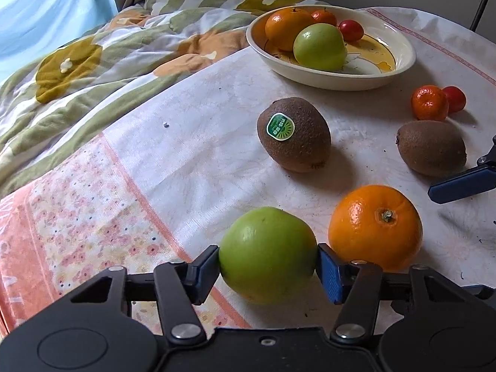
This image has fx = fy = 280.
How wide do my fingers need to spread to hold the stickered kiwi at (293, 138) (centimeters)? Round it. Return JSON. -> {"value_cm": 6}
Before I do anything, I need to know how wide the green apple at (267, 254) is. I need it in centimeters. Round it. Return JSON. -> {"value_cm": 5}
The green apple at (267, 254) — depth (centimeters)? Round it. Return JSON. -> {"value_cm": 12}
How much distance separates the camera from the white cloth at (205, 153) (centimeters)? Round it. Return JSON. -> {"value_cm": 23}
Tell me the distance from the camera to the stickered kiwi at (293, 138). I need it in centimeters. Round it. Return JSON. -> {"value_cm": 19}
